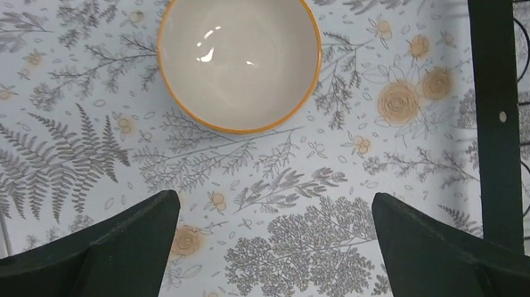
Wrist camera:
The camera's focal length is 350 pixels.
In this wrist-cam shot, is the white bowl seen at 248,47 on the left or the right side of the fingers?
left
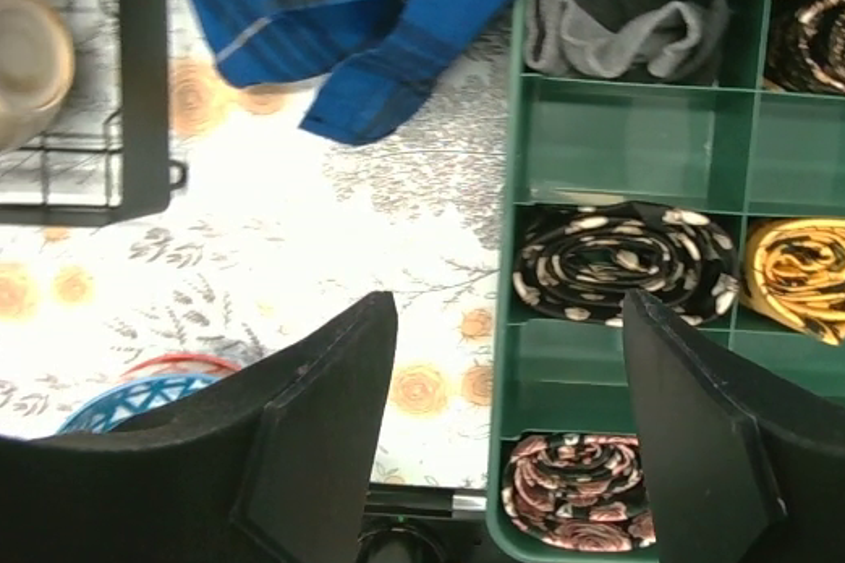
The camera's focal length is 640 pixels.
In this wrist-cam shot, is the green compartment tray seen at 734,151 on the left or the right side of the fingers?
right
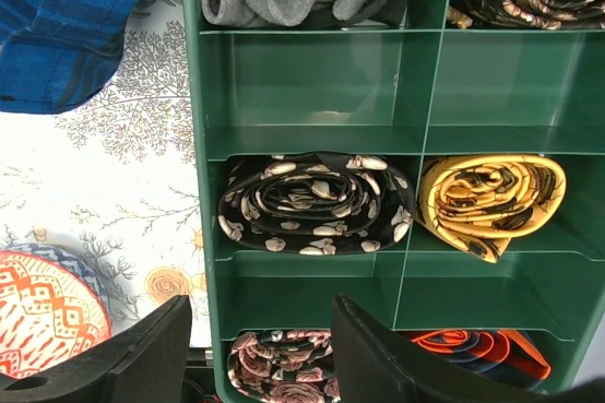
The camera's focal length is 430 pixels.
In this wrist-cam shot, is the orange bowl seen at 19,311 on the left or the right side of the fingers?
left
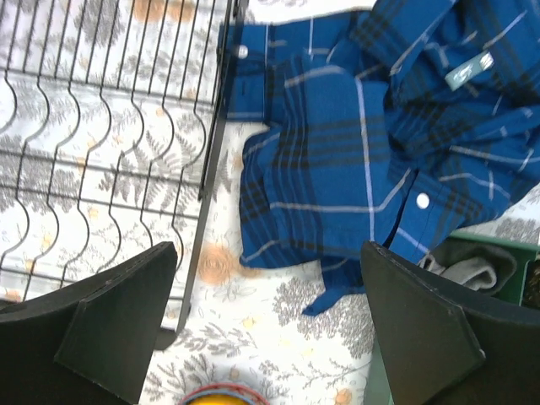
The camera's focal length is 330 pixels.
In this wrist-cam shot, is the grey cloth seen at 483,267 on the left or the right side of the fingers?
right
